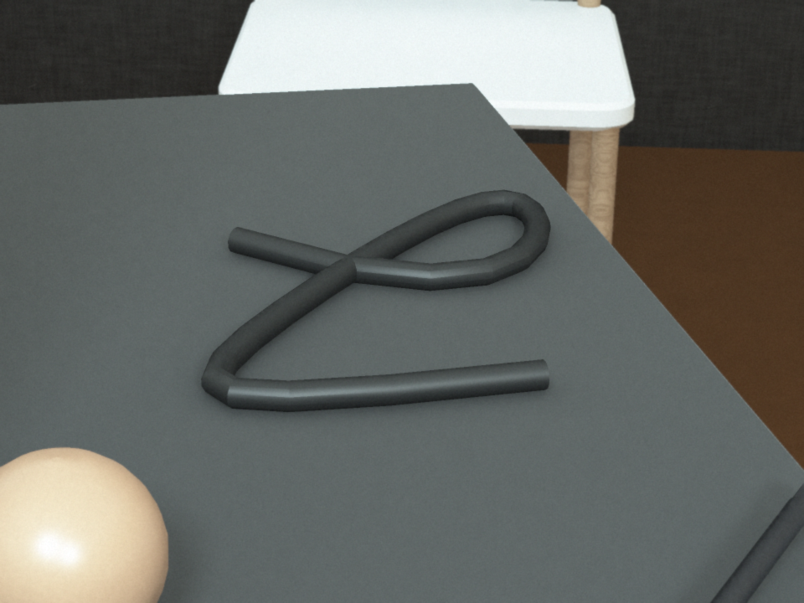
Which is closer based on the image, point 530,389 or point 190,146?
point 530,389

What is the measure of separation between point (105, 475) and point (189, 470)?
72 millimetres

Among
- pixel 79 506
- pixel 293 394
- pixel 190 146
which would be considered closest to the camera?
pixel 79 506

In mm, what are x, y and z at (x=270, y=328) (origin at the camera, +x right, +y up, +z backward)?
(-29, -6, -443)

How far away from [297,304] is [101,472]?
0.453 ft

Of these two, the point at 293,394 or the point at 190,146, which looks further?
the point at 190,146

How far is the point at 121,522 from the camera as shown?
0.316 meters

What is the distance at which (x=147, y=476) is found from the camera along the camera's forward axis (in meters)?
0.389

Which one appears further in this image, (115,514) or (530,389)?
(530,389)

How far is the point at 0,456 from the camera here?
0.395m

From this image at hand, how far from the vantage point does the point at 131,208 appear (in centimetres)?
52.1

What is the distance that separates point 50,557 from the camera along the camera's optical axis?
31.1cm

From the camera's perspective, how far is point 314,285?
46.2 centimetres

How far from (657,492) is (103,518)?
120 mm

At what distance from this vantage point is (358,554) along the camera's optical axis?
0.364 m

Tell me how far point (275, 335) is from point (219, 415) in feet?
0.124

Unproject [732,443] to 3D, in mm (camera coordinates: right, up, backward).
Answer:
(66, -29, -407)

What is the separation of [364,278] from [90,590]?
0.575ft

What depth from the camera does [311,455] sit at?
1.308 feet

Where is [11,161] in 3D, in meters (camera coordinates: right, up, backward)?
(-0.107, 0.038, -0.553)

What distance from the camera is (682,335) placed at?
45.6 cm

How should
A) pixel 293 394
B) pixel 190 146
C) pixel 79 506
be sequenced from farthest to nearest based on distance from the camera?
pixel 190 146, pixel 293 394, pixel 79 506
